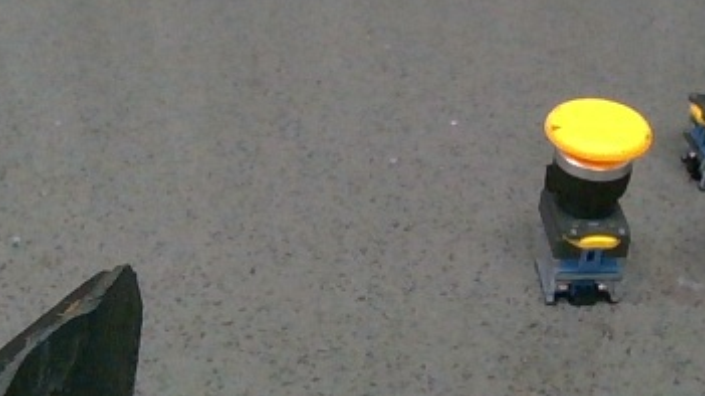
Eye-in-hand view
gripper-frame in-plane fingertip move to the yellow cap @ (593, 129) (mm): right by 67 and down by 80
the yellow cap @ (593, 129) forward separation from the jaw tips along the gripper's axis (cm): 17
